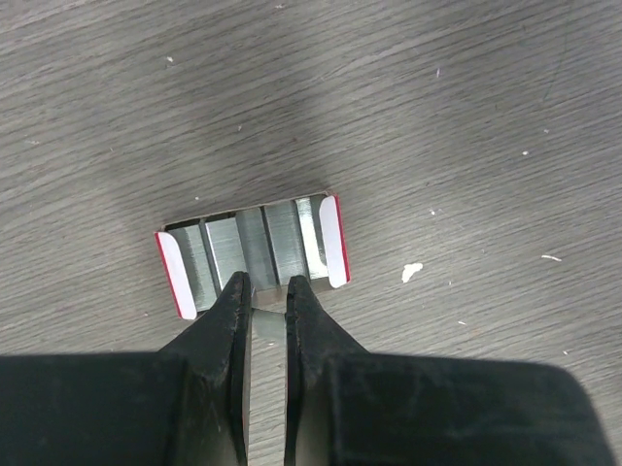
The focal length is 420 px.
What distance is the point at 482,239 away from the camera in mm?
191

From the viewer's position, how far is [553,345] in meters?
0.212

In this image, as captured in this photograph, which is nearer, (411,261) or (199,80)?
(199,80)

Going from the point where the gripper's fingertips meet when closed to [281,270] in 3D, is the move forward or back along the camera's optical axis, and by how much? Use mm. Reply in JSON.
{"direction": "forward", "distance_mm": 24}

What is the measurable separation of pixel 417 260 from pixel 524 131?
0.224 ft

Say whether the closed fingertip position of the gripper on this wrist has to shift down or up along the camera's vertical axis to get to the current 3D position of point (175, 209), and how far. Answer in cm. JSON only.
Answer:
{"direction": "up", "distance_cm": 2.8}

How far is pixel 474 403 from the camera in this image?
0.032 m

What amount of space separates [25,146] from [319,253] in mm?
121

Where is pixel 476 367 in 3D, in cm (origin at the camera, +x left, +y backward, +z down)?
(-1.3, -3.4, 1.1)

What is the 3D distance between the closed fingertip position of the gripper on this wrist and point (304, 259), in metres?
0.025

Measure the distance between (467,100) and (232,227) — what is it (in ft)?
0.349

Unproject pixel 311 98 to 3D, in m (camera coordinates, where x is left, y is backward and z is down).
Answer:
(0.000, -0.163, -0.052)

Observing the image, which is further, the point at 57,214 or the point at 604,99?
the point at 604,99

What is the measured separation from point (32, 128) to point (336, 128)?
11.7 centimetres

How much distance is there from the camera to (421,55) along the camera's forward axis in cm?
16.5

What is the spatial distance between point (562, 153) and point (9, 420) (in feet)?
0.681

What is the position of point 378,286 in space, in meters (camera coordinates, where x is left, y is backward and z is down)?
(-0.029, -0.189, 0.024)

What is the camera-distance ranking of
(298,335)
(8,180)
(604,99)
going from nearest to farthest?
1. (298,335)
2. (8,180)
3. (604,99)

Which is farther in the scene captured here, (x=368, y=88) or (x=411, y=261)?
(x=411, y=261)

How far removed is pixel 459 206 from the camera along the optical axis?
0.606 feet

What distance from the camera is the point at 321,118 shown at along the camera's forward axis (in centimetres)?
16.6

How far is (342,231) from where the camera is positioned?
0.170 metres

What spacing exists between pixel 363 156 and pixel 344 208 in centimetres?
2.2

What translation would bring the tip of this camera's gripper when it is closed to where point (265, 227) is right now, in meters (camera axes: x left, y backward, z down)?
(0.001, -0.014, -0.021)

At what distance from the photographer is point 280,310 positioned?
0.185 metres

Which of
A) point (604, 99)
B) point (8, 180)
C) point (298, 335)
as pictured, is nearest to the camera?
point (298, 335)

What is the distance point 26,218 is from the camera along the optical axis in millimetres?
157
